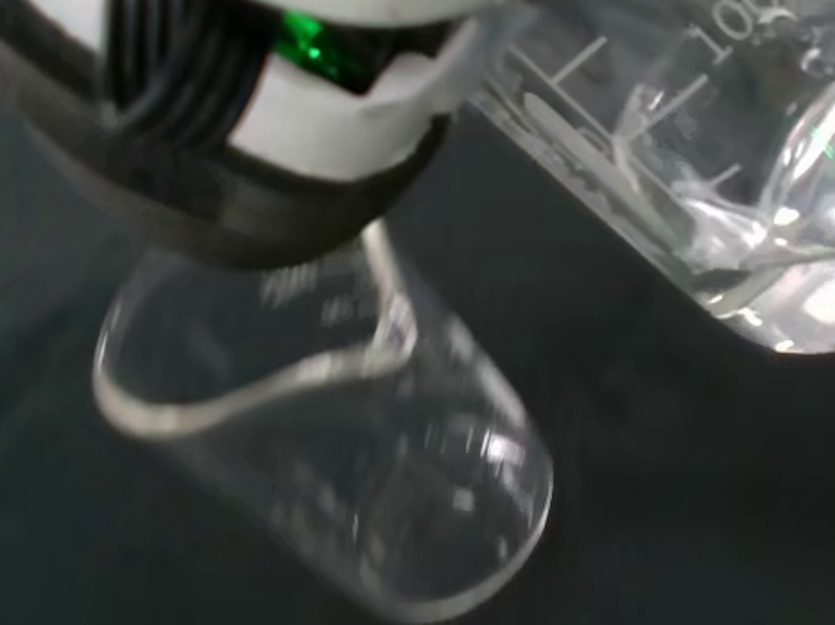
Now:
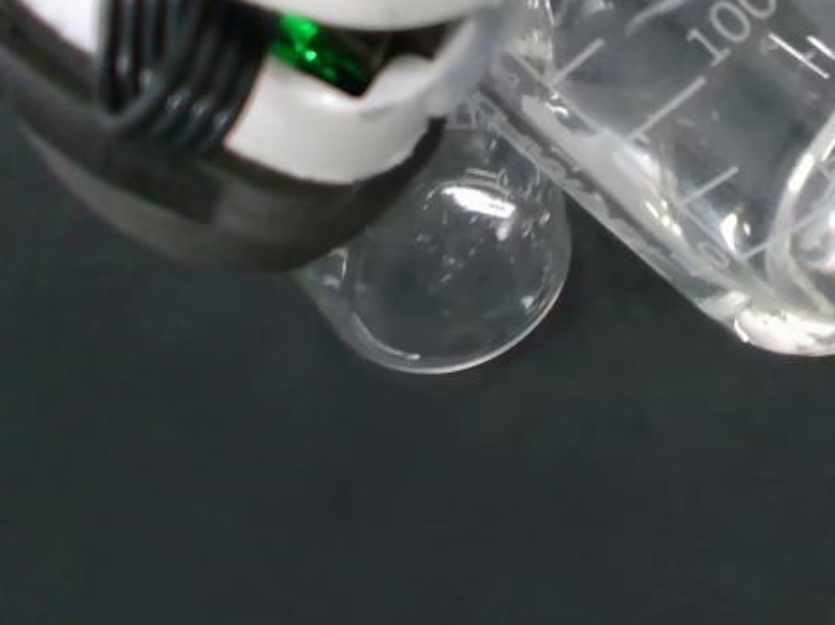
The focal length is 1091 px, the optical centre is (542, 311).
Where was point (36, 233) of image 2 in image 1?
[119, 532]
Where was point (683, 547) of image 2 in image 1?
out of view
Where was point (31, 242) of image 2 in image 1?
[114, 541]
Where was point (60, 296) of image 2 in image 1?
[133, 588]
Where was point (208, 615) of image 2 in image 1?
out of view
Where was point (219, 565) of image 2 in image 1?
out of view
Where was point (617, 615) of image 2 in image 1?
out of view
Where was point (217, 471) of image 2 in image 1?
out of view
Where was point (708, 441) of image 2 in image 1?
out of view
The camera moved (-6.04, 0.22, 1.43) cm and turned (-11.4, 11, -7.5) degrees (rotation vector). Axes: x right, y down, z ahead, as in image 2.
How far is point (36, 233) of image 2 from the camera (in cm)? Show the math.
In image 1: (119, 532)
Lens distortion: small
Corrected for the turn = (119, 532) rotated by (11.4, -11, 7.5) degrees = (-149, 247)
Shift in x = -149 - 36 = -185 px
Pixels from centre = -149 - 542 = -691 px
Depth = (focal length × move right - pixels from centre × move ahead) / shift = (1091 × (-6.04) - (-691) × 1.43) / (-185) = (-6589.64 - (-988.13)) / (-185) = -5601.51 / (-185) = 30.3 cm
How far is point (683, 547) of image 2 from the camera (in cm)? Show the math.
In image 1: out of view, so can't triangulate
Depth ≈ 23.3 cm
